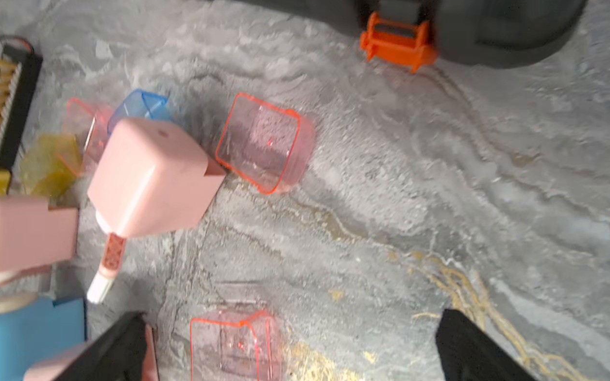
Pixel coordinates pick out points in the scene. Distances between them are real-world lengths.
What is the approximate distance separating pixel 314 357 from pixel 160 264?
0.159 m

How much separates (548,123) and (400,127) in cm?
7.9

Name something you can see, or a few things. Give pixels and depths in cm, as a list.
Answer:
- pink tray [235,365]: 27.0 cm

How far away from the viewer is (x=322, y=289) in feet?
0.784

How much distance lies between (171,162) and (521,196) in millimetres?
211

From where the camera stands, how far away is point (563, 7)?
12.4cm

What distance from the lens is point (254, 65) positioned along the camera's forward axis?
26.1cm

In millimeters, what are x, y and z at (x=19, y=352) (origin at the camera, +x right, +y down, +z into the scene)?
(-248, 129, 295)

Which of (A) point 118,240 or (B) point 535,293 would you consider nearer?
(B) point 535,293

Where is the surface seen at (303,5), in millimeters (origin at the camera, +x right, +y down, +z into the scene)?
(-1, -105, 187)

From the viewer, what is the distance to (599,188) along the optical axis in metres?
0.173

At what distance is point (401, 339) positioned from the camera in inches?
8.56

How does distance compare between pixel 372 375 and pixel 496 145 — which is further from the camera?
pixel 372 375

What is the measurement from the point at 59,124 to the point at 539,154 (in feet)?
1.542

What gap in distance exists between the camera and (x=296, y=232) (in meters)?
0.247

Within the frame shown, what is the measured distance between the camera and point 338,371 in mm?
235

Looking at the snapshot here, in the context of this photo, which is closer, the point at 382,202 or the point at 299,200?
the point at 382,202

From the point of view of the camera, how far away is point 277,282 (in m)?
0.254
